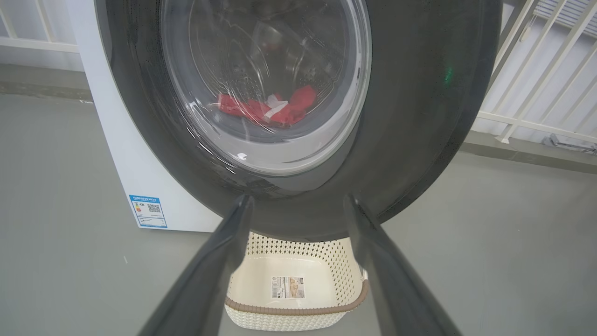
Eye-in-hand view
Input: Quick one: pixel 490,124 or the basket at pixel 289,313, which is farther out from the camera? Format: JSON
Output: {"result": "pixel 490,124"}
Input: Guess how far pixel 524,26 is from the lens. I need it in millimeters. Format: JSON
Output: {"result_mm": 1086}
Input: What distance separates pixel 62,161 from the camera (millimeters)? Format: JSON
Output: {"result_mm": 742}
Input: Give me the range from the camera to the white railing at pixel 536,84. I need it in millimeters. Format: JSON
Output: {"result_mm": 1236}
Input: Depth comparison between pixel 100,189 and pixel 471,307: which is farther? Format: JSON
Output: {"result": "pixel 100,189"}
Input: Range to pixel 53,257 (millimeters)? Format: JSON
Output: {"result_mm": 504}
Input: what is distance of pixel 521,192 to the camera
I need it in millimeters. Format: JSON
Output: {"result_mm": 1066}
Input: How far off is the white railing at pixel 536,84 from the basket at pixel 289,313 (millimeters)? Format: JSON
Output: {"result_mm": 1777}
